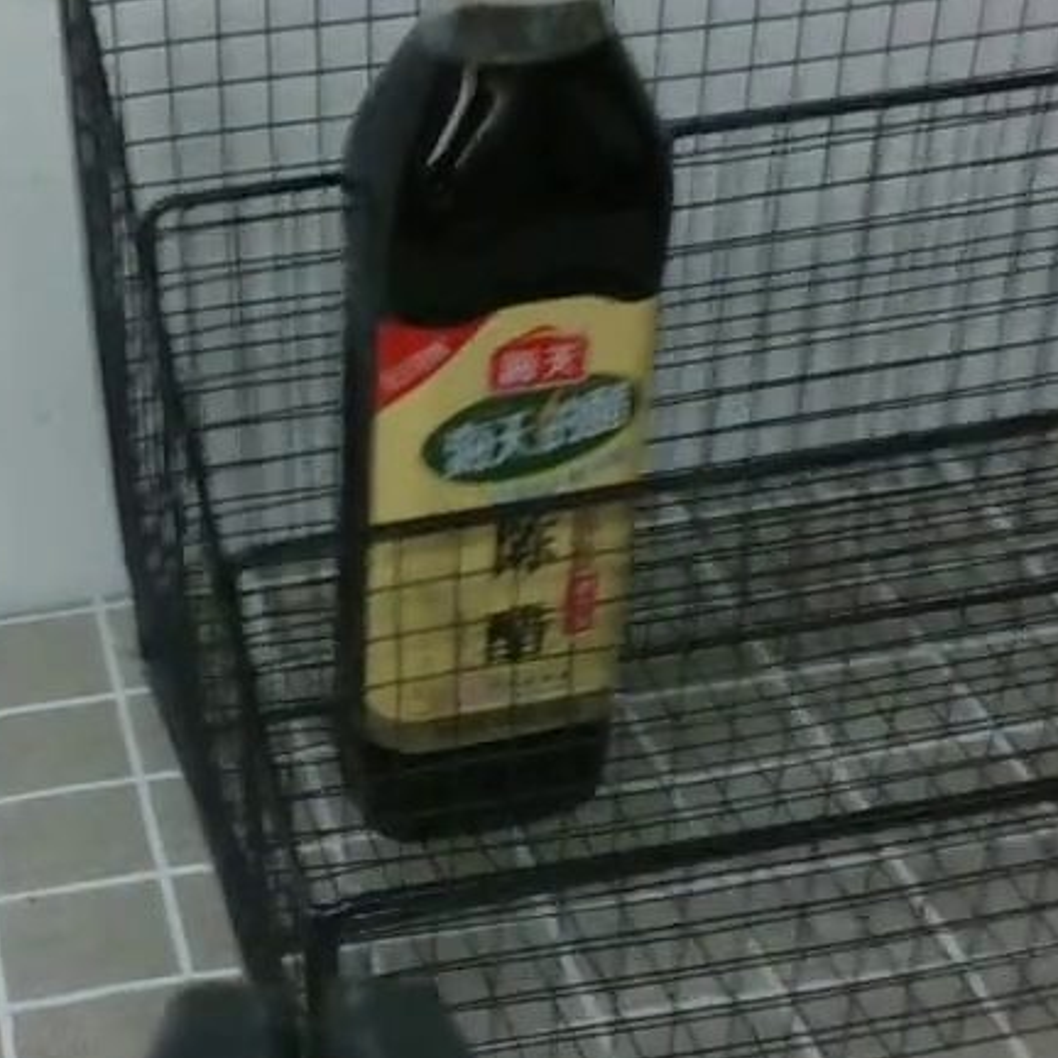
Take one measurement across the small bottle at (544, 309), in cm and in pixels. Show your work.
Real span ≈ 6.5 cm
Opposite edges: (348, 306), (654, 312)
Apparent span = √((654 - 348)² + (312 - 306)²) = 306 px
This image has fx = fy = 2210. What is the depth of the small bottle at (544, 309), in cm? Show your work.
Depth = focal length · real span / apparent span = 2210 · 6.5 / 306 = 46.9 cm
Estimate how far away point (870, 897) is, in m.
0.576
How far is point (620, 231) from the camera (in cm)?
45.2
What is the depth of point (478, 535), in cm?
49.9
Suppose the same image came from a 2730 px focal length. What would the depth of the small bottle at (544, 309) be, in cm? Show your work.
Depth = focal length · real span / apparent span = 2730 · 6.5 / 306 = 58.0 cm
